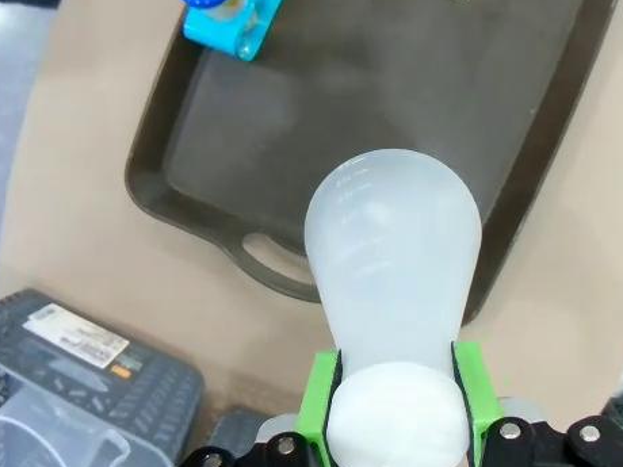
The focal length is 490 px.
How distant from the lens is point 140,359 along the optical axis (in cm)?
38.6

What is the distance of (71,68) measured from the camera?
14.31 inches

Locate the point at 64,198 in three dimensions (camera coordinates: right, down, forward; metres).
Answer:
(-0.215, -0.031, 0.390)

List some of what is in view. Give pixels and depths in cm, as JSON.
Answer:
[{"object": "tray", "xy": [324, 113], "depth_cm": 35.5}]

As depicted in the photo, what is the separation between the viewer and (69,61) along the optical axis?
0.362m

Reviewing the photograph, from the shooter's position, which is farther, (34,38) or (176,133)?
(34,38)

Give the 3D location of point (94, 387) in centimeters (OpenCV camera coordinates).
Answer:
(-15.9, 11.0, 32.2)

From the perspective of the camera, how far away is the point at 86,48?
35.8 cm

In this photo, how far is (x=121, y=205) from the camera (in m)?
0.386

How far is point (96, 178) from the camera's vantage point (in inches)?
15.08

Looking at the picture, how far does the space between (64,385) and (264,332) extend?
0.169m

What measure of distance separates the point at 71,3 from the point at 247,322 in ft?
1.022

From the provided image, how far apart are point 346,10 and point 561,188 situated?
21.9 centimetres

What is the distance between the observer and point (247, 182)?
14.61 inches

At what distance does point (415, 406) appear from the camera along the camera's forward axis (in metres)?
0.112

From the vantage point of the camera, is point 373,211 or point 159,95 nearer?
point 373,211

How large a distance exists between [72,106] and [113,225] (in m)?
0.107

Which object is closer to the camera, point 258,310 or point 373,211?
point 373,211
